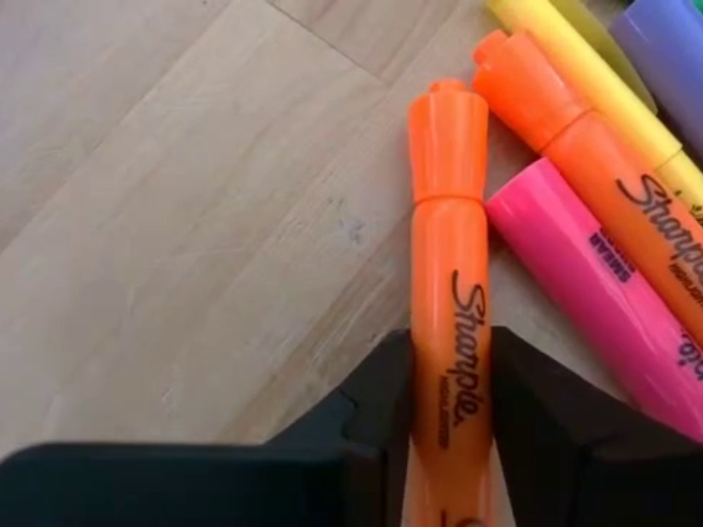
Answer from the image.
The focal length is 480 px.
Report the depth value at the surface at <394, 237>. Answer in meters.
0.106 m.
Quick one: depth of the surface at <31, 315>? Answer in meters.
0.110 m.
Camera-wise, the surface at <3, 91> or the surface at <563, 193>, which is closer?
The surface at <563, 193>.
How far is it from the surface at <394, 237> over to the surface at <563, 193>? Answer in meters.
0.037 m.
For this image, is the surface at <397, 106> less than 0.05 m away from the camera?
No.
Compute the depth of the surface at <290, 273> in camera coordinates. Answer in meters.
0.107 m.
